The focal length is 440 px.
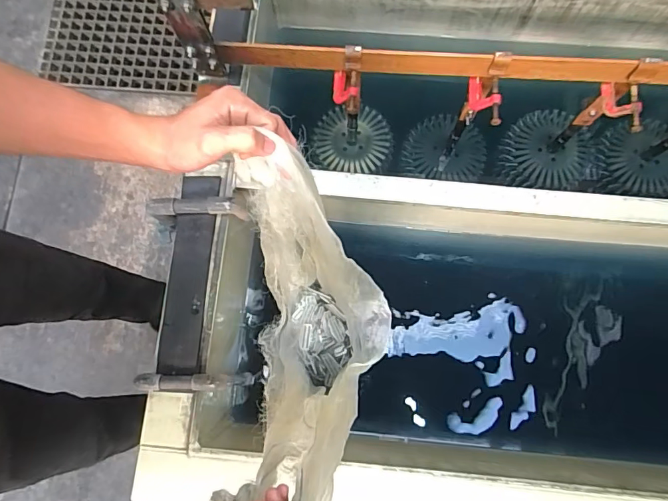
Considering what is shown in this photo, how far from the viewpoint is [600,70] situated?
791 mm

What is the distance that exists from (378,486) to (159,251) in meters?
0.90

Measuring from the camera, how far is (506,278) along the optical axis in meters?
1.16

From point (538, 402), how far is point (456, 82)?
0.90 metres

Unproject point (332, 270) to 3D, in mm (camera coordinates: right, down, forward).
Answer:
(-2, 28, 608)

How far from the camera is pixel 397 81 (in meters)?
1.36

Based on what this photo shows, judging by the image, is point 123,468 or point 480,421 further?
point 123,468

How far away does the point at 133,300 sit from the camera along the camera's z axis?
100.7cm

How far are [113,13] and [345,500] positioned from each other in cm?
158.0

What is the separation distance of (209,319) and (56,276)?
0.838 ft

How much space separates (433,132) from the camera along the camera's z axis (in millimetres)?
1224

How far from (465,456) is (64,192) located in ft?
4.27

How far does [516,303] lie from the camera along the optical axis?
109.5 cm

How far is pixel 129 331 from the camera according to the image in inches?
49.69

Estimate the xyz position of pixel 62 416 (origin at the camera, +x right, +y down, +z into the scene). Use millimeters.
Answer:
(-414, 253, 675)

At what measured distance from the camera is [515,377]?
1.01 metres

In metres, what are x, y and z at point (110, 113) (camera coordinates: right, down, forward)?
(-0.180, -0.110, 0.357)

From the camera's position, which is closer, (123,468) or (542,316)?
(542,316)

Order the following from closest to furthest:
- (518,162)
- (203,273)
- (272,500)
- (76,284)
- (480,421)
(272,500) < (76,284) < (203,273) < (480,421) < (518,162)

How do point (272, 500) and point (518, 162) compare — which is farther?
point (518, 162)

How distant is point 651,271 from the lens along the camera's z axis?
4.147 feet

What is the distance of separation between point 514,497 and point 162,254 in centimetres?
106.0

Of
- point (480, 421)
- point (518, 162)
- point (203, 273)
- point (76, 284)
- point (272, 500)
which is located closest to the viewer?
point (272, 500)
